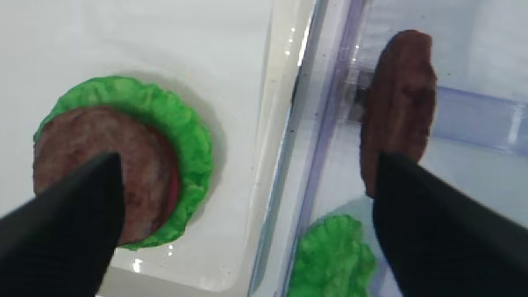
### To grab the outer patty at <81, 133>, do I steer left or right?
left

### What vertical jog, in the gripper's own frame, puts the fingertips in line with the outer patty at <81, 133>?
5.0 centimetres down

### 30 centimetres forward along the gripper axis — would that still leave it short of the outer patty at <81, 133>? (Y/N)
N

